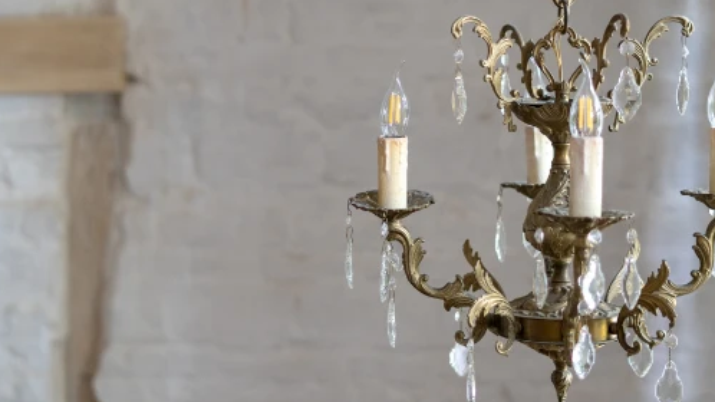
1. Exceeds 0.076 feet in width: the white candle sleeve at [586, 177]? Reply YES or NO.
YES.
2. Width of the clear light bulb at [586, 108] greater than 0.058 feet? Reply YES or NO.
YES.
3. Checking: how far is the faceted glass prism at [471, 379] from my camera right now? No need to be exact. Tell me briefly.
I'd say 6 feet.
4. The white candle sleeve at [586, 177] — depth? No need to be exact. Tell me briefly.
That's 5 feet.
